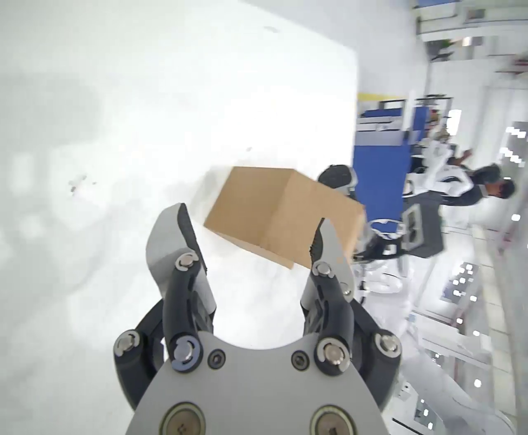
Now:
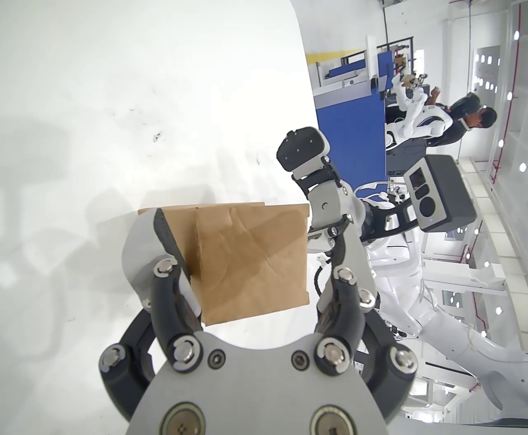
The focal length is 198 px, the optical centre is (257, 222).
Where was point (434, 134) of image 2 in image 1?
[451, 193]
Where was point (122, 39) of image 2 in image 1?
[248, 74]
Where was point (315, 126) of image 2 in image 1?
[349, 162]
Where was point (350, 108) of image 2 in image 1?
[380, 152]
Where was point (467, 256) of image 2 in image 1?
[459, 321]
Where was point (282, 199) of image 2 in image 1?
hidden
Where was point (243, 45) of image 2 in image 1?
[316, 89]
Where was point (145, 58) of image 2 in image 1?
[257, 91]
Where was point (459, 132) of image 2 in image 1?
[476, 198]
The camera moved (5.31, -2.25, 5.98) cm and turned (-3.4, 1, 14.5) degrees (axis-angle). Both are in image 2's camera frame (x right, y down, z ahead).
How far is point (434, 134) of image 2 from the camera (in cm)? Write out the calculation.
Same point in image 1: (451, 193)
Lens distortion: too large to triangulate
Estimated depth: about 169.6 cm
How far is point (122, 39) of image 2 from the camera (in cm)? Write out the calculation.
Same point in image 1: (248, 74)
Lens distortion: too large to triangulate
Estimated depth: about 14.6 cm
